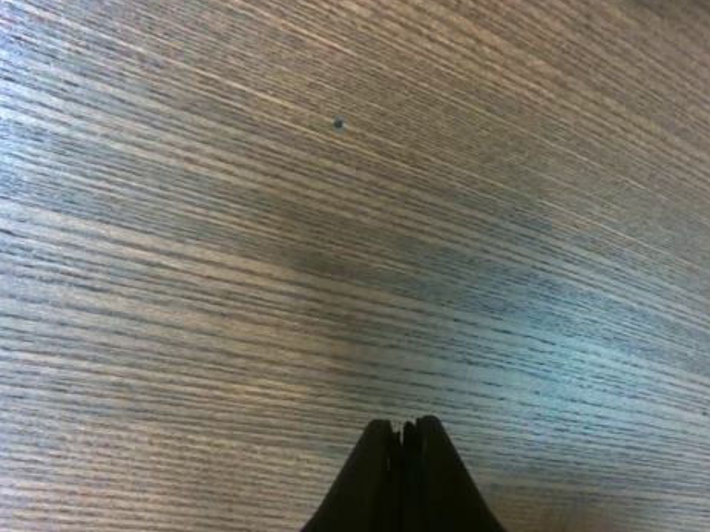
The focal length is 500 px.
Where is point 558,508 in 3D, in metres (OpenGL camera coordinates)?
(0.064, -0.076, -0.149)

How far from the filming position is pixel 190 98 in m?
0.10

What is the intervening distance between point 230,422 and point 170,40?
0.267 ft

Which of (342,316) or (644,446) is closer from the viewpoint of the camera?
(342,316)

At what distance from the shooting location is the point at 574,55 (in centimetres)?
12.4

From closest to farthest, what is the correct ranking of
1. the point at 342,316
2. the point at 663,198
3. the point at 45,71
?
the point at 45,71, the point at 342,316, the point at 663,198

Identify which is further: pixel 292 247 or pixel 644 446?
pixel 644 446

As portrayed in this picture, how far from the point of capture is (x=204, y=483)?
117mm

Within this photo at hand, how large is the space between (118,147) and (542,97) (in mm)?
98

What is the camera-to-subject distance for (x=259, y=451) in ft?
0.39

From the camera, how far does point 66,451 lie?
10.9 cm

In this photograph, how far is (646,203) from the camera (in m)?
0.14

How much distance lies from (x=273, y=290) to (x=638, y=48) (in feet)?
0.38

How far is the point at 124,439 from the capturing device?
0.11m

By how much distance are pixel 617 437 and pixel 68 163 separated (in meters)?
0.17

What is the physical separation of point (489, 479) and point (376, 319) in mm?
61

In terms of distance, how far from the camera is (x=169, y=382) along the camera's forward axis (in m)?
0.11

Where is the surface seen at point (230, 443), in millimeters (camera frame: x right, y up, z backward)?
(-28, -41, -117)

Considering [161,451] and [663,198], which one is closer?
[161,451]

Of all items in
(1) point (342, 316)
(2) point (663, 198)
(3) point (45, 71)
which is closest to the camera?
(3) point (45, 71)

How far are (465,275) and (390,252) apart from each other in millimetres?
22

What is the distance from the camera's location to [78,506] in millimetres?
111

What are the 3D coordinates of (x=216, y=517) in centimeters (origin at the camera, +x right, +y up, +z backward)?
(-3.2, -5.9, -12.0)
